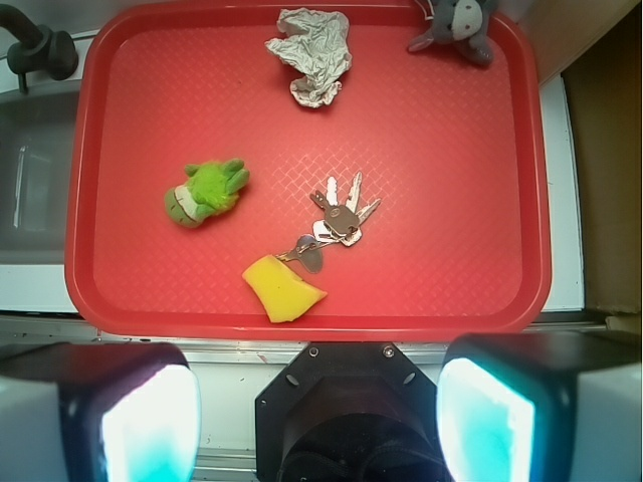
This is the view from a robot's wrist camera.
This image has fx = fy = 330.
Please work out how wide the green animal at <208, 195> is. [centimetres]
Close to 4.5 centimetres.
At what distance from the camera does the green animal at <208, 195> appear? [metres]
Depth: 0.263 metres.
